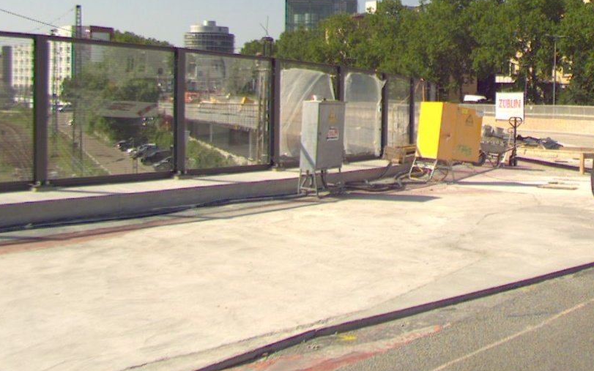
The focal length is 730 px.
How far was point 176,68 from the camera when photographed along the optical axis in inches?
425

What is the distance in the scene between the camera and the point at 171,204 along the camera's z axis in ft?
33.0

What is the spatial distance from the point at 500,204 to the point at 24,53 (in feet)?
22.0

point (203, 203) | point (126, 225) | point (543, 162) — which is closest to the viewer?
point (126, 225)

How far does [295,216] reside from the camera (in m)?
9.44

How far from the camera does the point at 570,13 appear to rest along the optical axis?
71.4 meters

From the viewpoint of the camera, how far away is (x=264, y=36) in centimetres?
2412

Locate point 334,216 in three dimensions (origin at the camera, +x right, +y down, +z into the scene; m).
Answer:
(0.51, 0.38, 9.50)

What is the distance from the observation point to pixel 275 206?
1029 centimetres

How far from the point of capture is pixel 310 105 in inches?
437

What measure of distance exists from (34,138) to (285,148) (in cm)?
438

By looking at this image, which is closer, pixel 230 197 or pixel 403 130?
pixel 230 197

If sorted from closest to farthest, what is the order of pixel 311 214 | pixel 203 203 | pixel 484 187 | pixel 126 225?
1. pixel 126 225
2. pixel 311 214
3. pixel 203 203
4. pixel 484 187

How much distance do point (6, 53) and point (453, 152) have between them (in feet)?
25.0

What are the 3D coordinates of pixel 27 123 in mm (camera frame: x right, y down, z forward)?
(-3196, -761, 9535)

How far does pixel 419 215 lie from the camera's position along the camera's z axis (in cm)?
963

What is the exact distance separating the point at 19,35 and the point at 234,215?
324 centimetres

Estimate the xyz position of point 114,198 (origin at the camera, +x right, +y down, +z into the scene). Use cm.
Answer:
(-215, 12, 946)

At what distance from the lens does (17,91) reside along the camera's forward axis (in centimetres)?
928

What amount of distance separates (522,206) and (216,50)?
5192 mm

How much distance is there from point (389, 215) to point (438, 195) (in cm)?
215

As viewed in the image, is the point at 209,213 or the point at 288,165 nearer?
the point at 209,213
